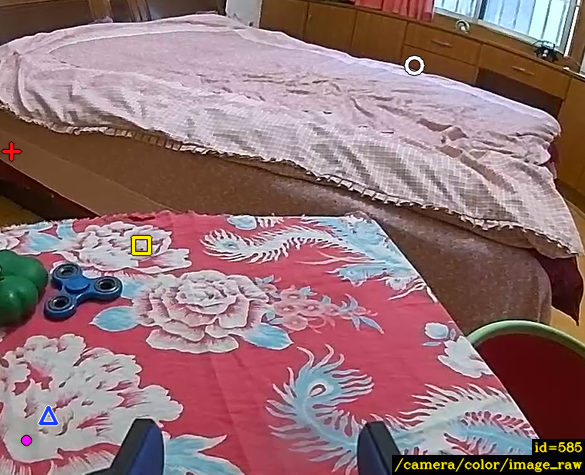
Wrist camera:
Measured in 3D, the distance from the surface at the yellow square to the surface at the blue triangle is 8.8 inches.
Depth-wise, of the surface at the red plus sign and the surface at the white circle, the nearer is the surface at the red plus sign.
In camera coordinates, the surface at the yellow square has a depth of 18.3 inches.
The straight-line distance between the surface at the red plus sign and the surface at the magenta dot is 57.2 inches.
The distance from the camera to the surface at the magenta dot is 9.8 inches.
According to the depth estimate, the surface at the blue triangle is 10.6 inches from the camera.
